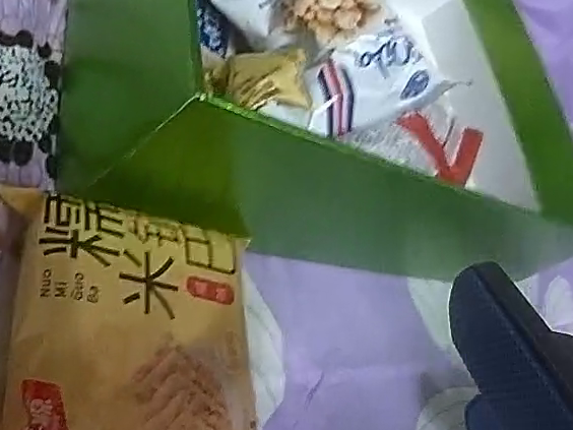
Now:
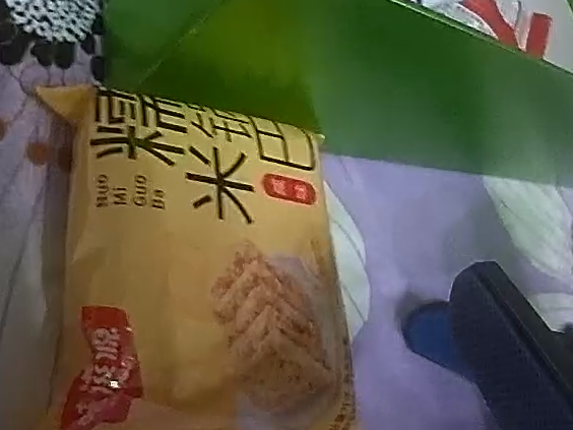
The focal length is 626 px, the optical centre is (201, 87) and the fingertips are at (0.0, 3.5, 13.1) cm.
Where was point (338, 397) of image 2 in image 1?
out of view
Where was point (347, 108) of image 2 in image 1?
[273, 218]
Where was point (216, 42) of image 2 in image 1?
[154, 162]
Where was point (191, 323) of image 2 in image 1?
[114, 401]
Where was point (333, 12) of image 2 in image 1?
[259, 145]
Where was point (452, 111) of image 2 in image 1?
[373, 225]
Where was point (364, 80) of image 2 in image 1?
[288, 198]
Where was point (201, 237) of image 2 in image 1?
[128, 328]
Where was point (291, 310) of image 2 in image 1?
[202, 395]
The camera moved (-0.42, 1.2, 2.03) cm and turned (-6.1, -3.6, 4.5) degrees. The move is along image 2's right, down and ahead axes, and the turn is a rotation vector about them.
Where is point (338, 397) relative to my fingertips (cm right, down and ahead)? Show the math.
Match in image 1: out of view, so can't triangulate
Estimated depth ~ 12.9 cm
Right of the camera ~ 3.1 cm
Down from the camera ~ 7.1 cm
From the fingertips = (right, down, depth) - fingertips = (3.1, 7.1, 12.9) - (0.0, 3.5, 13.1) = (3.1, 3.6, -0.2) cm
Is that point where the fingertips would close? no
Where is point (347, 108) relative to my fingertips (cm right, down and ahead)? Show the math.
Match in image 1: (273, 218)
Lens distortion: too large to triangulate
Estimated depth ~ 16.8 cm
Right of the camera = (x - centre x) * depth / focal length = (347 - 201) * 16.8 / 626 = 3.9 cm
Down from the camera = (y - centre y) * depth / focal length = (108 - 87) * 16.8 / 626 = 0.6 cm
From the fingertips = (right, down, depth) - fingertips = (3.9, 0.6, 16.8) - (0.0, 3.5, 13.1) = (3.9, -2.9, 3.7) cm
Is that point where the fingertips would close? no
